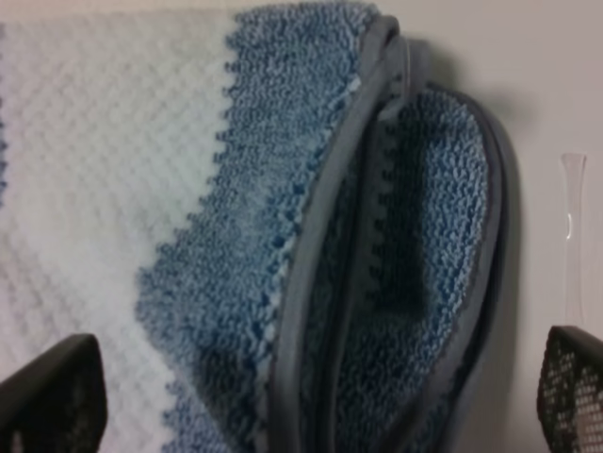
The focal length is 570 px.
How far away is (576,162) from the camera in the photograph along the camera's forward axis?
186 millimetres

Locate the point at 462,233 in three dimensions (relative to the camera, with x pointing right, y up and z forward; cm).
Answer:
(4.8, -0.2, 17.2)

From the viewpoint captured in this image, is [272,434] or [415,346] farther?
[415,346]

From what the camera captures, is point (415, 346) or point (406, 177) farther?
point (406, 177)

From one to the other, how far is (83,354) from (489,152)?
134mm

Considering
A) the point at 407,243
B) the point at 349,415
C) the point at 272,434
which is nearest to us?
the point at 272,434

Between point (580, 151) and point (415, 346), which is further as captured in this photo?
point (580, 151)

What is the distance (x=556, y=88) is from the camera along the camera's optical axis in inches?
7.44

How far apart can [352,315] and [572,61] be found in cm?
10.9

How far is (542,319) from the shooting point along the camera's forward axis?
0.610ft

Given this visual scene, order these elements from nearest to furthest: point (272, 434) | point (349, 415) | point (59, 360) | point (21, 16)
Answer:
1. point (59, 360)
2. point (272, 434)
3. point (349, 415)
4. point (21, 16)

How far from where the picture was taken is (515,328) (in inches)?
7.39

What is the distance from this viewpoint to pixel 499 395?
0.618ft

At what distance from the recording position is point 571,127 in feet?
0.614

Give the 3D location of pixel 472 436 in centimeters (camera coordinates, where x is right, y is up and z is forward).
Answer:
(5.6, -6.8, 19.0)

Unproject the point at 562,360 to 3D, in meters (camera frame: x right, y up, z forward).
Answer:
(0.047, -0.024, 0.104)

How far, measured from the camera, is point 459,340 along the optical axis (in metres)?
0.166

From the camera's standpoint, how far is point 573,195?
7.31 inches

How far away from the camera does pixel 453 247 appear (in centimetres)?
17.2

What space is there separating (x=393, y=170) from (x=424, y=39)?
5.0cm

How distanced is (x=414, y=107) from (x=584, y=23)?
6.2 cm

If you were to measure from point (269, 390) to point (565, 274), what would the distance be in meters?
0.107

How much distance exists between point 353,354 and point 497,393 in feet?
0.188
